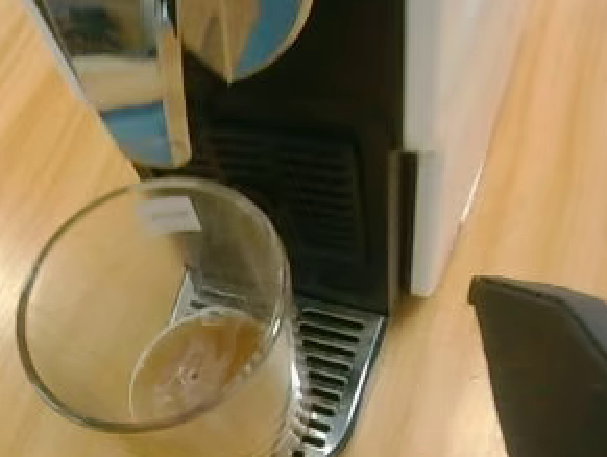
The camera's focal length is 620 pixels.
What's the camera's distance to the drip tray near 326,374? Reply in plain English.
I'd say 22.0 cm.
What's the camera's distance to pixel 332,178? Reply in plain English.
I'd say 17.9 cm.
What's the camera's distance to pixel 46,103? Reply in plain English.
I'd say 36.9 cm.
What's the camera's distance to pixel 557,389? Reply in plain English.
I'd say 9.2 cm.
